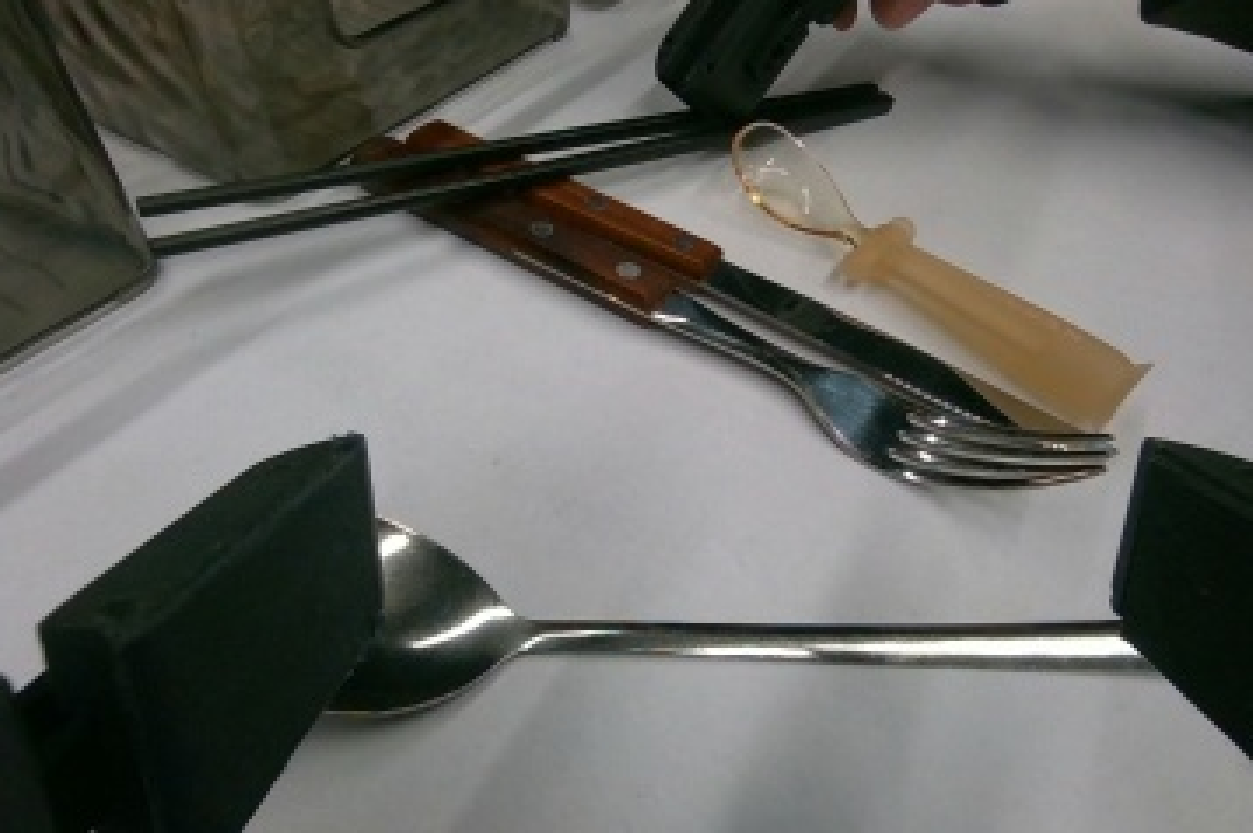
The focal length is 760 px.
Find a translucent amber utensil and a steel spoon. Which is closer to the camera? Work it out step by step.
Translucent amber utensil: pixel (1062, 365), depth ≈ 18.1 cm
Steel spoon: pixel (453, 631), depth ≈ 13.1 cm
Comparison: 13.1 < 18.1
Answer: steel spoon
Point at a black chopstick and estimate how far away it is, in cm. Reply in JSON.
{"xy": [820, 106], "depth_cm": 26.7}
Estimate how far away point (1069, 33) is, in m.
0.35
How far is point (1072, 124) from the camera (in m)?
0.29
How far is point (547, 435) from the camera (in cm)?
16.7
